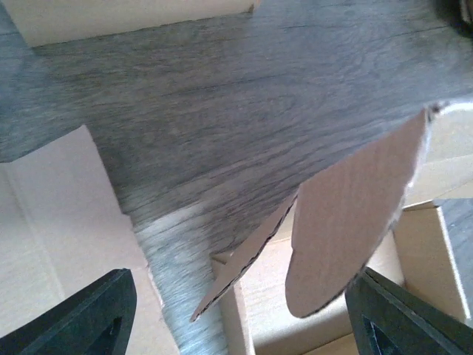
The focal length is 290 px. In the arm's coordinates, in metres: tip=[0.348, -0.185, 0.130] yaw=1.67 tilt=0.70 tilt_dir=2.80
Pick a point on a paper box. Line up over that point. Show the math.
Paper box: at (66, 233)
Spot straight below the gripper: (183, 259)
Error right in the picture ≈ -0.074 m
Error up in the picture ≈ 0.018 m
Picture right, in the arm's axes = (cos(yaw), sin(yaw)) = (cos(1.67), sin(1.67)) = (-0.099, 0.995)
Picture up, in the arm's axes = (-sin(yaw), cos(yaw)) = (-0.995, -0.099)
Move = error right * picture right + error up * picture up = -0.074 * (-0.099, 0.995) + 0.018 * (-0.995, -0.099) = (-0.011, -0.075) m
Target = tip + move = (0.348, -0.185) + (-0.011, -0.075) = (0.337, -0.260) m
Length of the move = sqrt((-0.011)^2 + (-0.075)^2) = 0.076 m
Lined up to begin with (within 0.02 m)? 0.076 >= 0.02, so no
